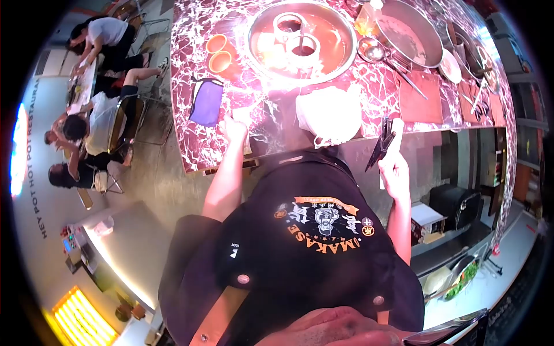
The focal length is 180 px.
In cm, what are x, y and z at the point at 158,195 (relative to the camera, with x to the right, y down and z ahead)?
(-127.2, 19.0, 149.4)

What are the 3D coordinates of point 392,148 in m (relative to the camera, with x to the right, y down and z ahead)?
(0.234, -0.060, 0.321)

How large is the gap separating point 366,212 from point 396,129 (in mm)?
178

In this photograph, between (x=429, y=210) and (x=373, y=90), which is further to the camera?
(x=429, y=210)

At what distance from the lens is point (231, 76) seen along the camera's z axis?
562 millimetres

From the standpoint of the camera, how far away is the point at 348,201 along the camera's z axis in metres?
0.317

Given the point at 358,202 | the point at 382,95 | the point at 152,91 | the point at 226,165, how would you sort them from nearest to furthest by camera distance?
the point at 358,202
the point at 226,165
the point at 382,95
the point at 152,91

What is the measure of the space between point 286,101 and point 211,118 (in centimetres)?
28.4

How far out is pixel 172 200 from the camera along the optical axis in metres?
1.513

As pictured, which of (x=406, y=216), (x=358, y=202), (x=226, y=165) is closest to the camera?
(x=358, y=202)

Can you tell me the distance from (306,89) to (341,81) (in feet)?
0.433

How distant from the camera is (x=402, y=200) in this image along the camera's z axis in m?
0.343

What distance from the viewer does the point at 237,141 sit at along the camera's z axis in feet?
1.702

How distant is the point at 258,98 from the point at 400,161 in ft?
1.663

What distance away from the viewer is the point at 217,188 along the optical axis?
43.3 cm

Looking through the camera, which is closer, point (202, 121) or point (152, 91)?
point (202, 121)

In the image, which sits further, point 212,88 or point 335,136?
point 212,88

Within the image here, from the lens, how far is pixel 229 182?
445mm

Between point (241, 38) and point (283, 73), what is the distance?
233mm

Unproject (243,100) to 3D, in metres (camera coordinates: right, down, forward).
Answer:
(-0.146, -0.282, 0.605)

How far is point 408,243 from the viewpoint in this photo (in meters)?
0.353

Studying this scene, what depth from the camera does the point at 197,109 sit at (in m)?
0.610

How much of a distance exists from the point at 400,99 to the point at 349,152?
78.7 cm
